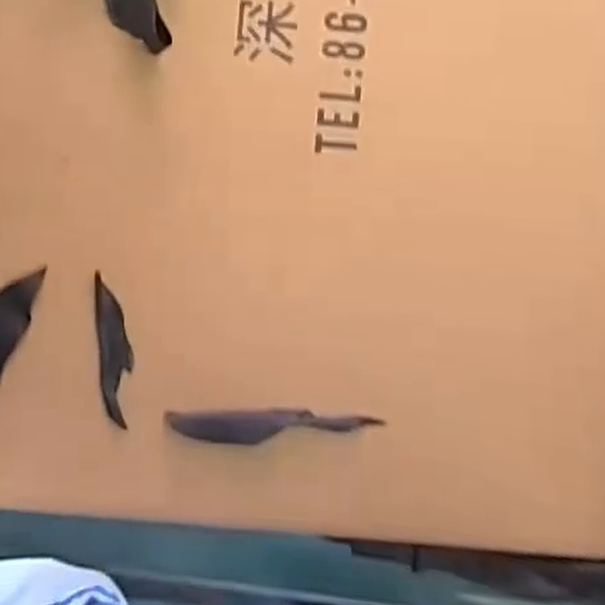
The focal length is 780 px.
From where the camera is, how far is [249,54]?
34.9cm

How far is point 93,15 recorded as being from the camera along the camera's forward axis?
332 mm

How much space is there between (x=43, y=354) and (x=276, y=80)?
0.163 metres

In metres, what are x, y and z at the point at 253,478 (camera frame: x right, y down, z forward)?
(-0.024, 0.079, 0.373)

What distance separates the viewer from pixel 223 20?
0.345 metres

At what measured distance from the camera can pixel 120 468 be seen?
350mm

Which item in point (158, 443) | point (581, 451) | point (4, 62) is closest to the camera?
point (4, 62)

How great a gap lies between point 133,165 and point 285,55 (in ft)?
0.283

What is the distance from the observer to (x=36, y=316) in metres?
0.343

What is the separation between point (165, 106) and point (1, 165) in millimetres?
78

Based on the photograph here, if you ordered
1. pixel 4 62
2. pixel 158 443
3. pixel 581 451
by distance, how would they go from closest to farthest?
pixel 4 62 → pixel 158 443 → pixel 581 451

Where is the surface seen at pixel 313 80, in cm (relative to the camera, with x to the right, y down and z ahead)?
(0.5, -10.2, 35.4)

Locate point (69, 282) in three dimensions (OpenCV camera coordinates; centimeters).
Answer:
(-10.4, -0.9, 34.3)

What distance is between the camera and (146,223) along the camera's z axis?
349 mm

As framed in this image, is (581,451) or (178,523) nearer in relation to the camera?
(178,523)

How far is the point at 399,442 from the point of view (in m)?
0.410

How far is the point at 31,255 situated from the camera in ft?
1.112

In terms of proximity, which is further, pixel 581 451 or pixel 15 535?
pixel 581 451

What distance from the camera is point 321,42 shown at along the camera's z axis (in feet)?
1.160

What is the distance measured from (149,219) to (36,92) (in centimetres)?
7.6

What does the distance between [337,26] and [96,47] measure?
0.112m

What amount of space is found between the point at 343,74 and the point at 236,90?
50 millimetres

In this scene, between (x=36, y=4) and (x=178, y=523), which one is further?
(x=178, y=523)
